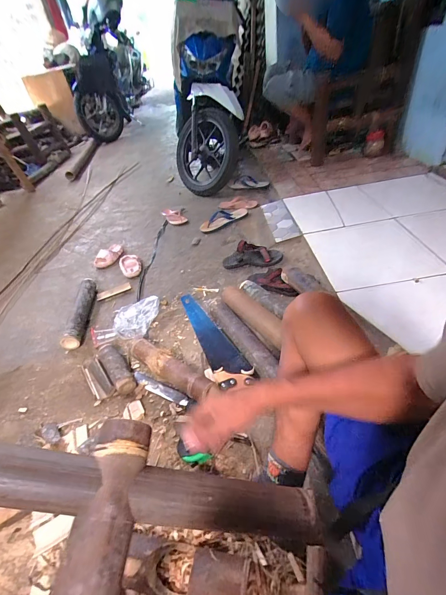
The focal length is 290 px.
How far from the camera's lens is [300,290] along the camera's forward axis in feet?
3.286

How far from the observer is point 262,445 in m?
0.715

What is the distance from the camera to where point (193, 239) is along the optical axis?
4.970 feet

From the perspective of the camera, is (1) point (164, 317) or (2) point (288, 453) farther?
(1) point (164, 317)

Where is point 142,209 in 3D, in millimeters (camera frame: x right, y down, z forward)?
(-489, -533, 1771)

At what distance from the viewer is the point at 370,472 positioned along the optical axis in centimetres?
43.0

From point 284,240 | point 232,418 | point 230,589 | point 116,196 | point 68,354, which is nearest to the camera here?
point 232,418

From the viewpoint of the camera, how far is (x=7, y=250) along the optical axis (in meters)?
1.824

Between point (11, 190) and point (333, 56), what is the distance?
7.419ft

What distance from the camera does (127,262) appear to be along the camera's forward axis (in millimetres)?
1376

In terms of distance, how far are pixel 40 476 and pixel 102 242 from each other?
1.420 metres

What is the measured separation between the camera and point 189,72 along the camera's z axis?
1.639 metres

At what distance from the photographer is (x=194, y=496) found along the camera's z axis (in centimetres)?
40.0

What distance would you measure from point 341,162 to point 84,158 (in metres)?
1.992

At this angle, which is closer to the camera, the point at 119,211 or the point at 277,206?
the point at 277,206

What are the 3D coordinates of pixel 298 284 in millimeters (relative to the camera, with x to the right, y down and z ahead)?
(262, -43, 1008)

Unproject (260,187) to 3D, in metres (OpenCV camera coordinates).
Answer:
(0.225, -0.667, 1.767)

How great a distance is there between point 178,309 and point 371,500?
2.793ft

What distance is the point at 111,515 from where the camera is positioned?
35.3 cm

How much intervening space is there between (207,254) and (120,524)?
1.137m

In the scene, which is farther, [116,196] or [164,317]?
[116,196]

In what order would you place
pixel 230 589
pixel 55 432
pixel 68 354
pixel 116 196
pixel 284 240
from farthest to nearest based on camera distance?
1. pixel 116 196
2. pixel 284 240
3. pixel 68 354
4. pixel 55 432
5. pixel 230 589

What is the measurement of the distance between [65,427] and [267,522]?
64.8 cm
